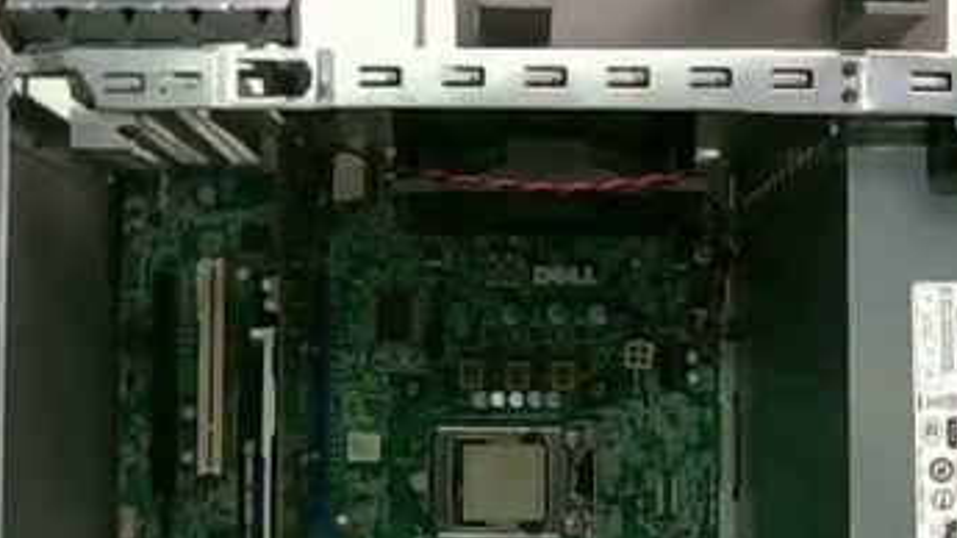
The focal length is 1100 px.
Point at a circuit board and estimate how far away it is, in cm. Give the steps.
Location: (375, 409)
Edge pixels: (120, 472), (719, 480)
Size in the image = sqrt((719 - 120)^2 + (480 - 472)^2) = 599 px
Physical size ≈ 24.2 cm
Depth = focal length * physical size / size in the image = 1100 * 24.2 / 599 = 44.4 cm
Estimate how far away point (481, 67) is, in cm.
29.1
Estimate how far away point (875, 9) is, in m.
0.42
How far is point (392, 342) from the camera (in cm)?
44.4
